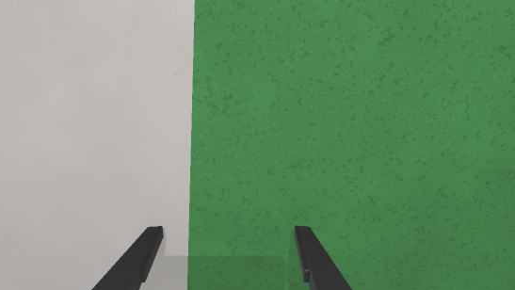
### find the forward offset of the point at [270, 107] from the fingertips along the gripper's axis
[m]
0.007m.

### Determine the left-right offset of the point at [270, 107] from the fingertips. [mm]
Right: 20mm.

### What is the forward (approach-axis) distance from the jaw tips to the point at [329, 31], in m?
0.008m.

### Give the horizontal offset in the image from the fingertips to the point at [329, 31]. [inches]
Right: 1.7in.

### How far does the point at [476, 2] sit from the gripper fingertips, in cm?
15.0cm.

